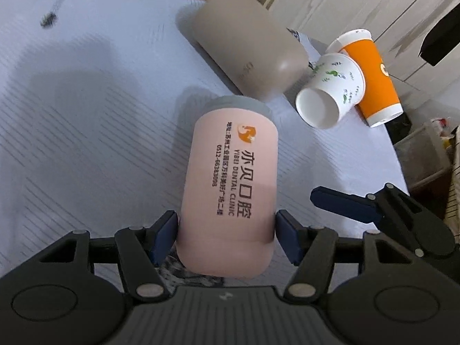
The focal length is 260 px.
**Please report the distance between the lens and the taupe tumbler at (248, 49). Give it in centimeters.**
Roughly 20.6 cm.

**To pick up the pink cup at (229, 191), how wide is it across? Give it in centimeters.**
I'd estimate 5.2 cm.

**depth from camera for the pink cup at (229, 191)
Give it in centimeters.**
Approximately 13.6 cm.

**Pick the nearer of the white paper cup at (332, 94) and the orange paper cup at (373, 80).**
The closer one is the white paper cup.

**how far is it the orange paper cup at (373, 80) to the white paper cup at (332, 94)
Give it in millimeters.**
128 mm

